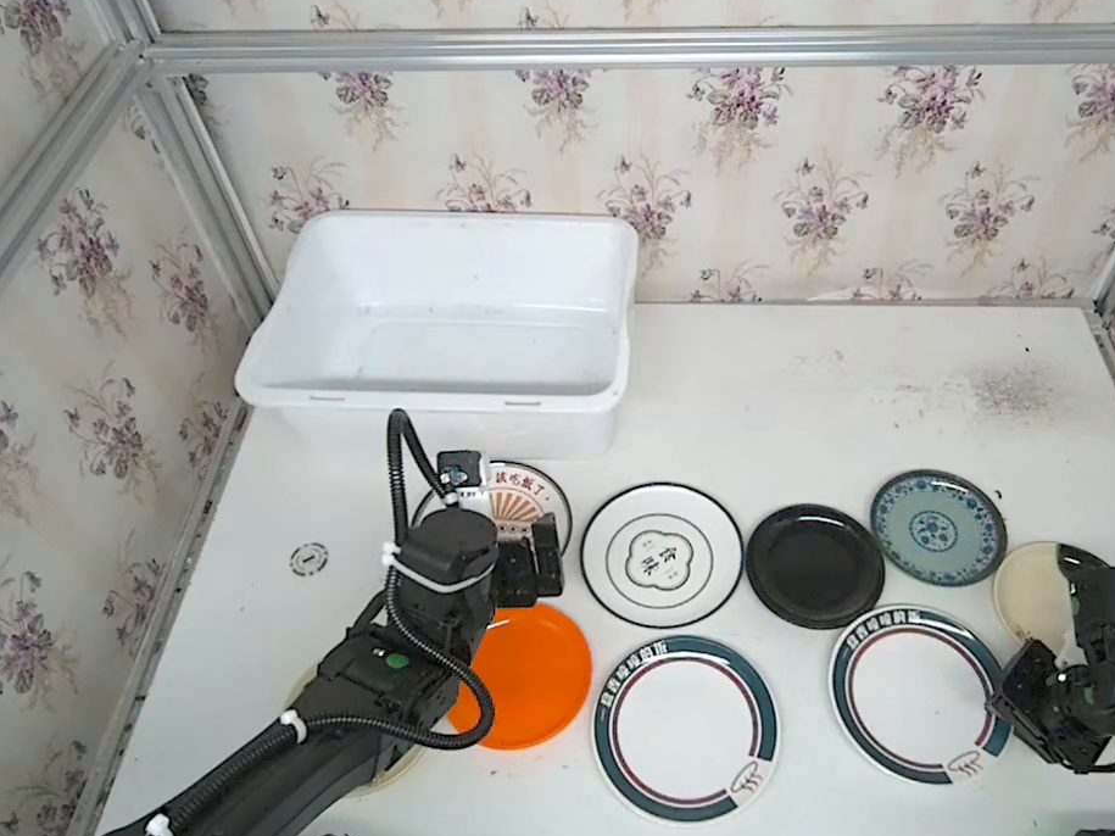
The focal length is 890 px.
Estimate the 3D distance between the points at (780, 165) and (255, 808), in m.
0.926
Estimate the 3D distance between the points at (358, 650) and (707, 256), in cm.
76.9
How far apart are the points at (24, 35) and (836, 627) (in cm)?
94.8
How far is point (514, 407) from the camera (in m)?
0.934
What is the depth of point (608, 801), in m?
0.810
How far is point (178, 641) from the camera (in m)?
0.922
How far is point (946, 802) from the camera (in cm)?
81.9
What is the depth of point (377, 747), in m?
0.568
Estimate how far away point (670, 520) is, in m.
1.010
